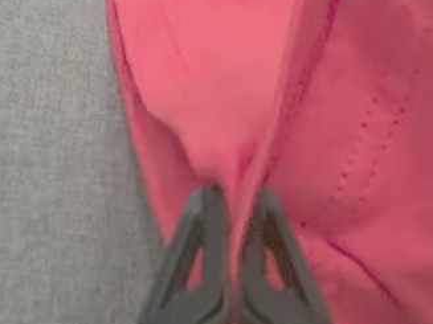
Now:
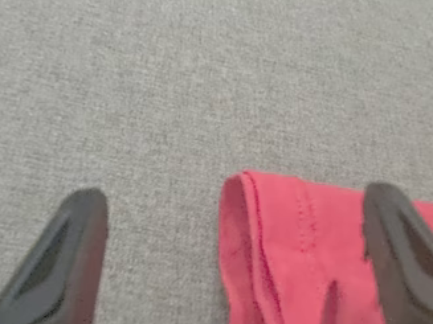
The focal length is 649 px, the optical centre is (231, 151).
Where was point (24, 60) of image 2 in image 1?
out of view
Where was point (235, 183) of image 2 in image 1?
moved
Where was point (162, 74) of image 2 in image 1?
[41, 131]
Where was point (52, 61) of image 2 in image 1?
out of view
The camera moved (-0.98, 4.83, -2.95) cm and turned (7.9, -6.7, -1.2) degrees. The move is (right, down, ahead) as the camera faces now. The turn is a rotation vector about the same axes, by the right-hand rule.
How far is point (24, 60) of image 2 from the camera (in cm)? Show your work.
Match in image 1: out of view, so can't triangulate
Depth ≈ 21.9 cm
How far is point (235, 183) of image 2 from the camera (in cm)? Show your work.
Match in image 1: it moved, so can't triangulate
Depth ≈ 19.6 cm
